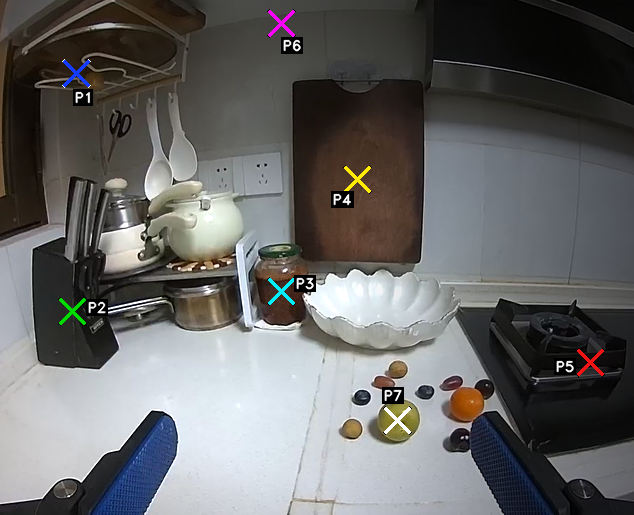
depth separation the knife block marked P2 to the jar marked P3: 6 in
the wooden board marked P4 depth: 28 in
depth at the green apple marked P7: 14 in
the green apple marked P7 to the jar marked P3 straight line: 14 in
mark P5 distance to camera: 16 in
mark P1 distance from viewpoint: 19 in
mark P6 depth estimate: 26 in
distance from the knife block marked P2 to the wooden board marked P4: 23 in
